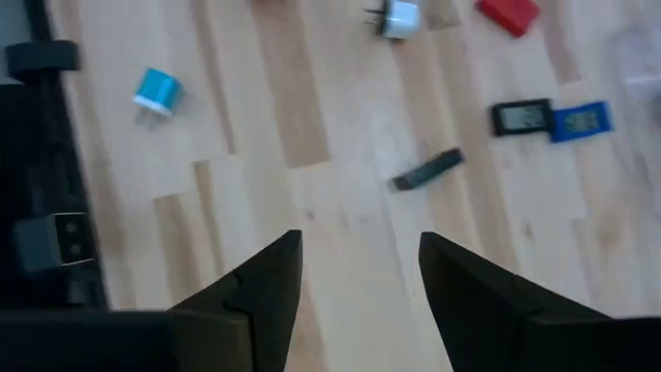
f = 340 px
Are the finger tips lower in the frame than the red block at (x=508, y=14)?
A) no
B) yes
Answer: B
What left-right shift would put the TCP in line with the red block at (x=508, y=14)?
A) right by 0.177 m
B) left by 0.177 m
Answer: A
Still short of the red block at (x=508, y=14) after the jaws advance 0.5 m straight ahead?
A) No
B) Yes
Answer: A
